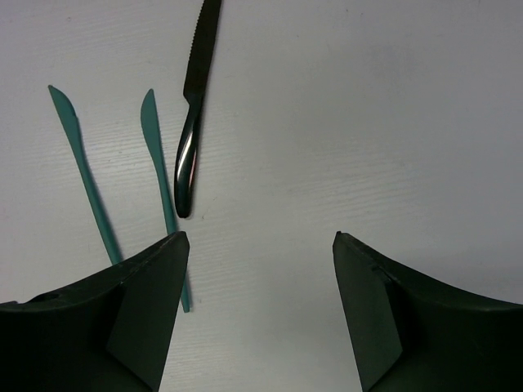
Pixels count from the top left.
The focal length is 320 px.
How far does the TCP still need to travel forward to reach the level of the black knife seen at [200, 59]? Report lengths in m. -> Approximately 0.179 meters
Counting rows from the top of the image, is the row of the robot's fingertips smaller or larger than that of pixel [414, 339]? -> Smaller
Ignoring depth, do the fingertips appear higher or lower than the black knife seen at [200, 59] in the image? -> Lower
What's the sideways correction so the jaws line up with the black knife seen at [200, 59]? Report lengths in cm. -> Left by 5.0 centimeters
